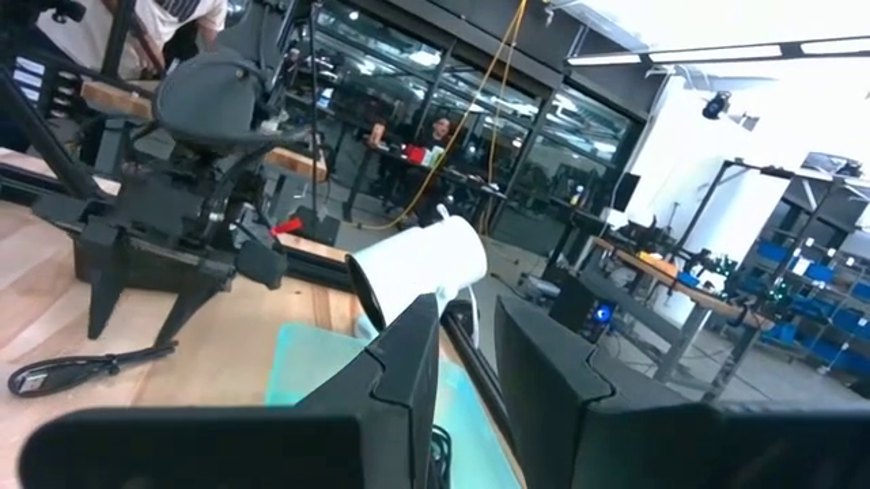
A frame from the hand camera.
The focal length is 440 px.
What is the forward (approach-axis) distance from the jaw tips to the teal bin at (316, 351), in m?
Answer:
0.249 m forward.
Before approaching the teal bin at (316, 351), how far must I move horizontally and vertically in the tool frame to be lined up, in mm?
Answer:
It's 119 mm to the left and 183 mm down in the gripper's frame.
